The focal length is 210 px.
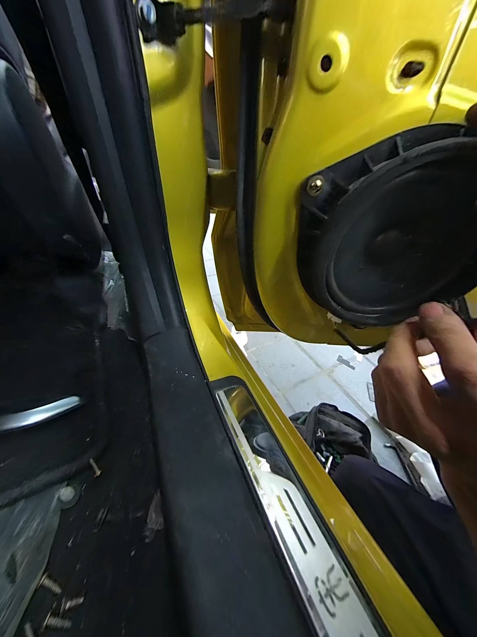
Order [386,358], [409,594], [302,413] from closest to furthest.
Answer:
[386,358] < [409,594] < [302,413]

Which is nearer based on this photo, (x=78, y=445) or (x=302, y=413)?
(x=78, y=445)

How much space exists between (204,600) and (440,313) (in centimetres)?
23.0

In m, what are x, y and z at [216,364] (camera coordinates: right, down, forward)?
(-0.033, 0.068, 0.304)

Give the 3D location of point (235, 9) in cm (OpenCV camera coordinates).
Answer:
(-0.2, -22.2, 14.9)

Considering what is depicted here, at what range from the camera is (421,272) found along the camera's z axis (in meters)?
0.214

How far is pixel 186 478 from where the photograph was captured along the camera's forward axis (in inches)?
7.04

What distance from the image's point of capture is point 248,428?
39.0cm

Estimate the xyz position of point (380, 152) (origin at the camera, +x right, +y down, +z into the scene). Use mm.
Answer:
(113, -132, 165)

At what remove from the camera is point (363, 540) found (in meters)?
0.196

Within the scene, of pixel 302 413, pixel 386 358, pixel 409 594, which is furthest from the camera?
pixel 302 413

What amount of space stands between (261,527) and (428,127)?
32.7cm

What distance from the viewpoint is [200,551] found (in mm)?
141

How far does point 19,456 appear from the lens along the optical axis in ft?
0.672

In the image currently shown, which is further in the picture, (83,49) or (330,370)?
(330,370)

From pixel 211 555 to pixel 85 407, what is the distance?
202 millimetres

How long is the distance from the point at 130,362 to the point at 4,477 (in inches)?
6.23

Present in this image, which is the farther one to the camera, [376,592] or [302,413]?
[302,413]

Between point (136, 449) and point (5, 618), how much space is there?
0.115 metres

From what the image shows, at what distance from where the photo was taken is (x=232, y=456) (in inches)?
7.51

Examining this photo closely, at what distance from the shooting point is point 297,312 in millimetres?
285

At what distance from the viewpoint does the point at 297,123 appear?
163mm

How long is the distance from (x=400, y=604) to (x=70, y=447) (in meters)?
0.325
